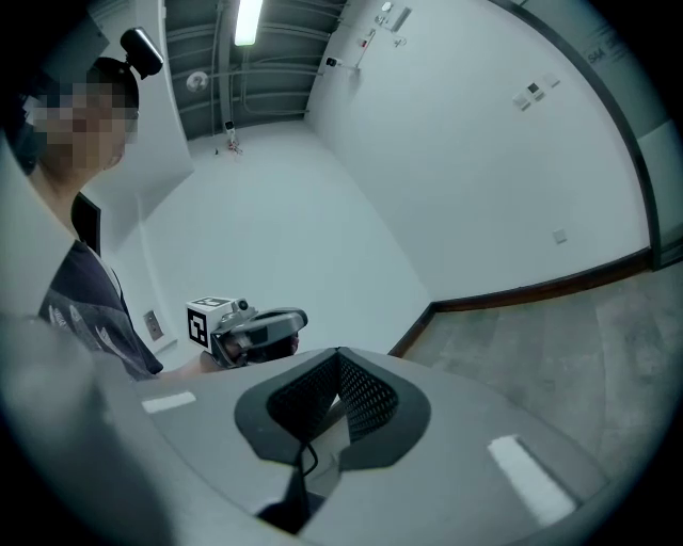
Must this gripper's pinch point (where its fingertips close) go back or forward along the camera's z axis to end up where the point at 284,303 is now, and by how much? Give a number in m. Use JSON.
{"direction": "forward", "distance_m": 1.120}

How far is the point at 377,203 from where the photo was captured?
1.814 metres

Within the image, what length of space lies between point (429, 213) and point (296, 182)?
1.384 meters

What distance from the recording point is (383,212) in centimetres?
181.0

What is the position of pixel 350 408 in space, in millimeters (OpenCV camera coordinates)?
(7, 93, 88)

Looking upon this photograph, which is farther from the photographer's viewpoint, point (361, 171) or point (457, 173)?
point (361, 171)

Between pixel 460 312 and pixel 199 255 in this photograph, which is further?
pixel 460 312

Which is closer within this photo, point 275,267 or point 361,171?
point 275,267

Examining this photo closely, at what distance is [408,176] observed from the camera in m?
1.364

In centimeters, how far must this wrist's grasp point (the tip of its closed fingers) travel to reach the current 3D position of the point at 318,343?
126.4

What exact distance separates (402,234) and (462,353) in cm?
130.4

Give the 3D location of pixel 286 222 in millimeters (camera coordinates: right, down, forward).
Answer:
(-485, -428, 1416)

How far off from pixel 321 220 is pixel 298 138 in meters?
1.352

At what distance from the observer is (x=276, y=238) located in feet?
4.414

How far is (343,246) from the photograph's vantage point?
1.559m

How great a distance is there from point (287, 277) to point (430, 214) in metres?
1.417

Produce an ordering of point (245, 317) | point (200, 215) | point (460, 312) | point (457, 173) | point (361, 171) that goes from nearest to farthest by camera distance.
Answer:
1. point (245, 317)
2. point (457, 173)
3. point (200, 215)
4. point (460, 312)
5. point (361, 171)

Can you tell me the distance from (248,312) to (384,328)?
1.451m

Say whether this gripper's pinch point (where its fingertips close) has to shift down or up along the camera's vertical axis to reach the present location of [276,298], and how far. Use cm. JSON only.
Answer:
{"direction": "down", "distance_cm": 17.5}

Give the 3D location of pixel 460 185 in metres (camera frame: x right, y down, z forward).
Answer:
(0.969, -0.675, 1.038)

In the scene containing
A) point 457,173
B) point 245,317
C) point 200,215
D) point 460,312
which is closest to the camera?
point 245,317

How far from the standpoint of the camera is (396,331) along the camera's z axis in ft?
4.970

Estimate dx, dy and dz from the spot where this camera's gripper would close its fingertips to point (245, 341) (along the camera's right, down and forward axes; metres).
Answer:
(-0.122, 0.048, 0.089)

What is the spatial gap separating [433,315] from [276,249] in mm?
1814

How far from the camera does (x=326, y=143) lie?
1.945 meters

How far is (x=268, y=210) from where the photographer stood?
138.2cm

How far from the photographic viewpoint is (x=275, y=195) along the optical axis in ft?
4.762
